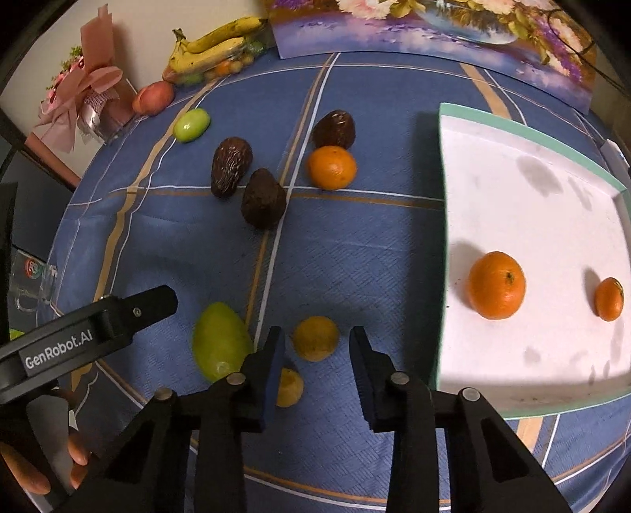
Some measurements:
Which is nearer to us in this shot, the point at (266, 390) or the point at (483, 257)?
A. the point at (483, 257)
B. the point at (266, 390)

B

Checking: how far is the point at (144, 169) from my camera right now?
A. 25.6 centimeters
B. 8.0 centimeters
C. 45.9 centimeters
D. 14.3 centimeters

A

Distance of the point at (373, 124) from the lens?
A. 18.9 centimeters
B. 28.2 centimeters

A

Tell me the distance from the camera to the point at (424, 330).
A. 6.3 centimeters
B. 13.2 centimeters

B

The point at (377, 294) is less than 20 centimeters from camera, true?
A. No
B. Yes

B

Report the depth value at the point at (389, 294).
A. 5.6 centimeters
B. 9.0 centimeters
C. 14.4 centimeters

C

